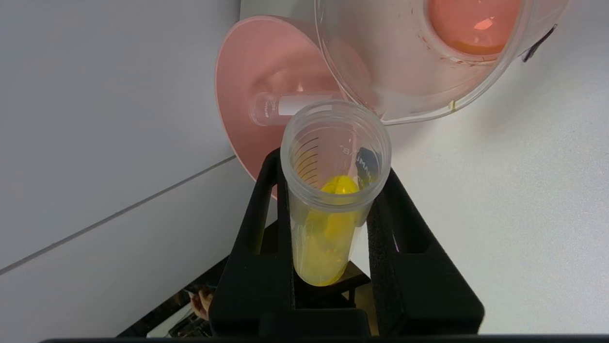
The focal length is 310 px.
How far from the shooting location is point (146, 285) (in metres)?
0.54

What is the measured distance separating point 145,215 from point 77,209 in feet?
0.30

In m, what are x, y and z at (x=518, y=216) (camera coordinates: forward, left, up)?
(0.221, -0.151, -0.032)

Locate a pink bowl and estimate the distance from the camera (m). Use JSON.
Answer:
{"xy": [244, 83], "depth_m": 0.282}

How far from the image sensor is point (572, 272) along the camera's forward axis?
0.21 m

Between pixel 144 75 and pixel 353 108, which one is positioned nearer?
pixel 353 108

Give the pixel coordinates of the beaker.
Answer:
[418,59]

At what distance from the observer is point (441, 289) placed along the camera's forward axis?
69 mm

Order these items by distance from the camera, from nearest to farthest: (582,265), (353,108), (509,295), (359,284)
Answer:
(353,108) → (582,265) → (509,295) → (359,284)

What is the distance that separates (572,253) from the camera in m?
0.21

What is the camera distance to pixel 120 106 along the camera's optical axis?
28.7 cm

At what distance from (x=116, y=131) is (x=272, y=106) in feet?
0.52

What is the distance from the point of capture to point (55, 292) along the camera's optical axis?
1.227 ft

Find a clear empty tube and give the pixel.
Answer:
(283, 105)

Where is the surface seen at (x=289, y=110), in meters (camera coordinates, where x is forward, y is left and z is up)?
(0.256, 0.012, 0.050)

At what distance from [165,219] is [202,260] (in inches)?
9.15

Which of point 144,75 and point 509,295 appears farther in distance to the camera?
point 144,75

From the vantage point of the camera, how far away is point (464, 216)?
250 millimetres

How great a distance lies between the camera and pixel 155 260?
1.657ft

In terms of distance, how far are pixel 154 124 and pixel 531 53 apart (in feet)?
1.07
